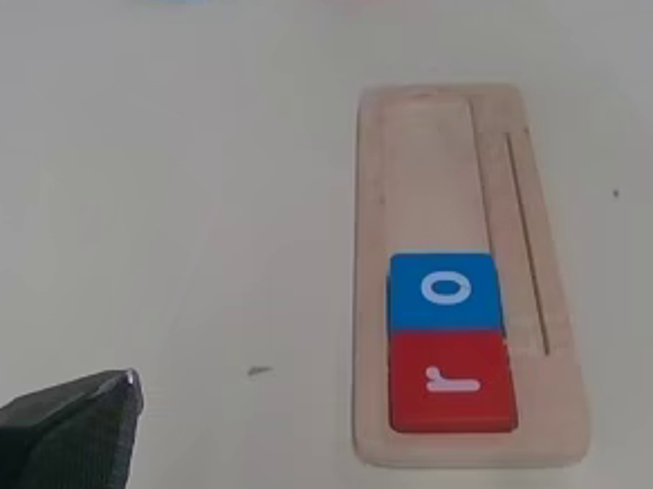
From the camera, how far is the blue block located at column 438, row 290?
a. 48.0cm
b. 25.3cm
b
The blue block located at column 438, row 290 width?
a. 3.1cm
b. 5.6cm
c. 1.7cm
a
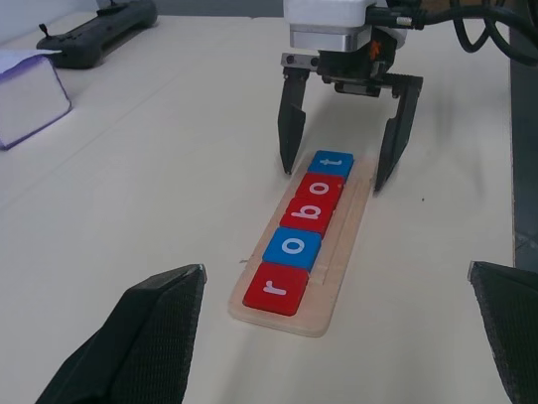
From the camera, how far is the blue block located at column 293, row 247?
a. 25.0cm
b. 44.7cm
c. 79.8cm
a
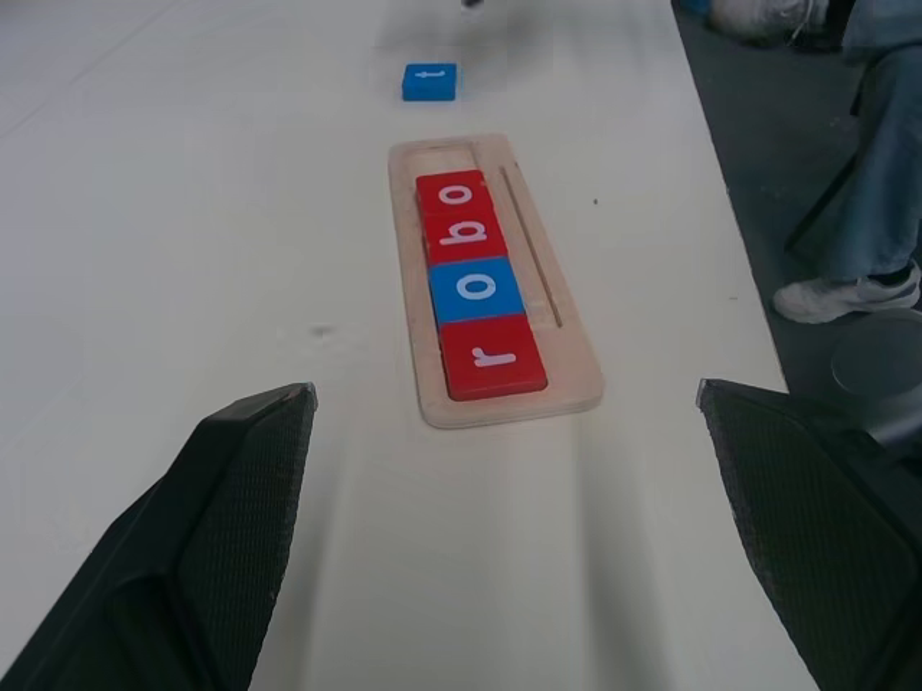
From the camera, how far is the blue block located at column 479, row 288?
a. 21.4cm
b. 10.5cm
a
